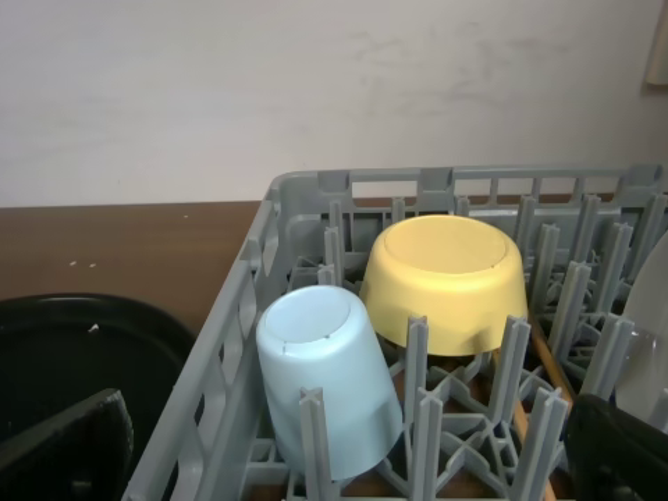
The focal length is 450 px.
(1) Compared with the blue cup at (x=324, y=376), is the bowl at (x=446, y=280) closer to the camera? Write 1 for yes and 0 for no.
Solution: 0
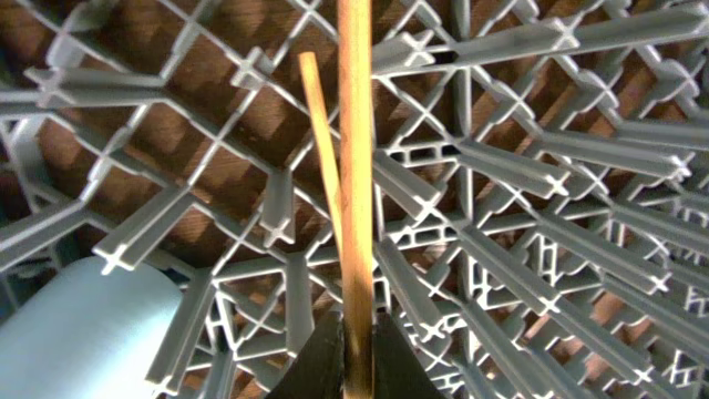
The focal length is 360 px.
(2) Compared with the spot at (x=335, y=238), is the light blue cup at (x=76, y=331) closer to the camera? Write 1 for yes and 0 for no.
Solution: 1
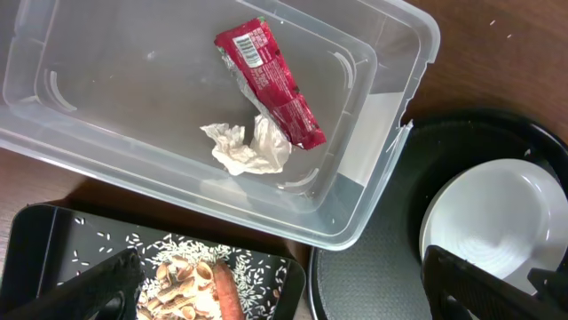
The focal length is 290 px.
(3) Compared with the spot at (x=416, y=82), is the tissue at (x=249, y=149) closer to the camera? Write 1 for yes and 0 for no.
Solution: 0
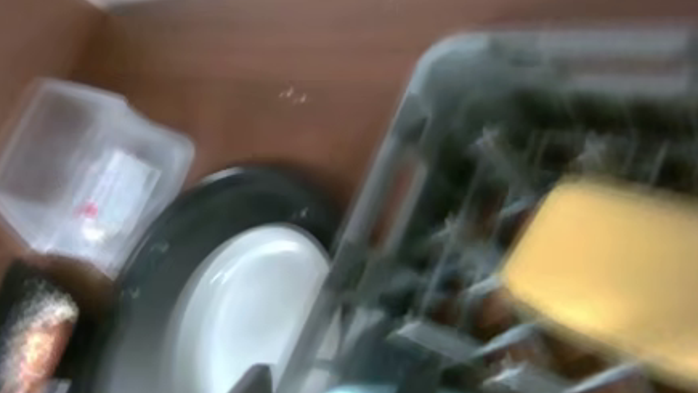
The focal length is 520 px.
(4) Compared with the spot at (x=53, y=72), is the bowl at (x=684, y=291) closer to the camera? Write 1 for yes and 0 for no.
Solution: 1
